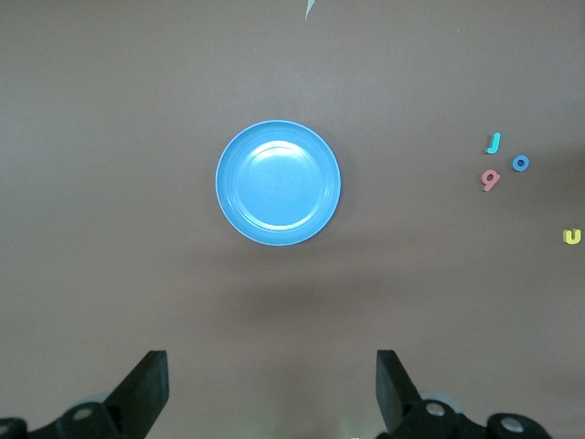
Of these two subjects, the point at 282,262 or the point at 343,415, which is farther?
the point at 343,415

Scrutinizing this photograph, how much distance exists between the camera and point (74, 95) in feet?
1.86

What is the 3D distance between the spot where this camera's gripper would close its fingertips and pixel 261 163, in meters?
0.44

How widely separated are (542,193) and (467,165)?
13.3cm

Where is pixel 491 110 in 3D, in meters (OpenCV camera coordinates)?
(0.308, -0.178, 0.552)

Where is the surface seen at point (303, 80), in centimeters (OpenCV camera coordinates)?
(1.2, -22.3, 55.2)

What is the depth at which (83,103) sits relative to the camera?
568 mm

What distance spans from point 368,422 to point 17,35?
882 millimetres

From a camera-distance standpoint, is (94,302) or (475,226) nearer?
(475,226)

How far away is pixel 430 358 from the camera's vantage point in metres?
0.62

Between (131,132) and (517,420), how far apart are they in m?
0.61

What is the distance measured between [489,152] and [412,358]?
37.2cm

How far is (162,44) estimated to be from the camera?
0.55m

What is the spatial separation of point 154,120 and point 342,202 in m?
0.33

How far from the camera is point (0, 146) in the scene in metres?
0.58

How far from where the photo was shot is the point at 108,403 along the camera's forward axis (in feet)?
0.38

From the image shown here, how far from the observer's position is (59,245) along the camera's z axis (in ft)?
2.00

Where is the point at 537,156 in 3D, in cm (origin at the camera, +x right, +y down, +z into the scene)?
(38.8, -10.7, 56.2)

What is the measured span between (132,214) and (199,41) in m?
0.30

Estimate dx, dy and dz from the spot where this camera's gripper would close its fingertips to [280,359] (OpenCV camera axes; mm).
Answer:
(-17, 182, 470)

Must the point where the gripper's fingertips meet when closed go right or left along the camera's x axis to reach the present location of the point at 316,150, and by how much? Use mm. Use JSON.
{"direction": "right", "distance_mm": 44}

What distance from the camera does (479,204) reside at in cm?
57.7

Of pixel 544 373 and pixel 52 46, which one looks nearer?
pixel 52 46

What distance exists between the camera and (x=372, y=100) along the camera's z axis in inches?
21.83

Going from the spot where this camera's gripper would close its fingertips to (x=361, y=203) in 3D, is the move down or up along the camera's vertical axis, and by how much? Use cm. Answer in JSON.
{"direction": "up", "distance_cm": 9.5}
